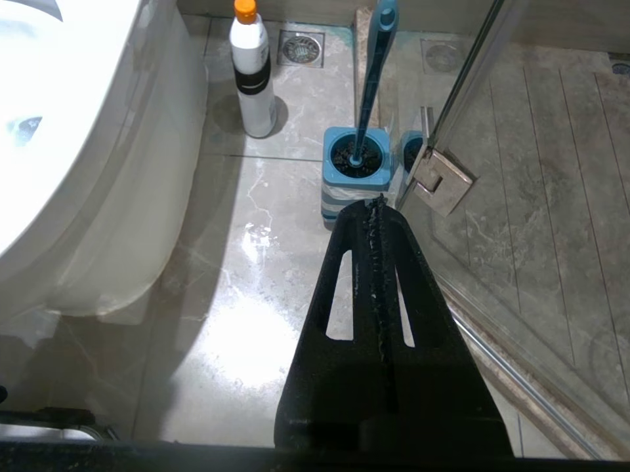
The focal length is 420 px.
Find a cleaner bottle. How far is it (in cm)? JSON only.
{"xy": [252, 72], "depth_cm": 67.6}
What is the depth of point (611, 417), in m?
0.601
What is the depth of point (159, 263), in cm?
70.4
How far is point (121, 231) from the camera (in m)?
0.532
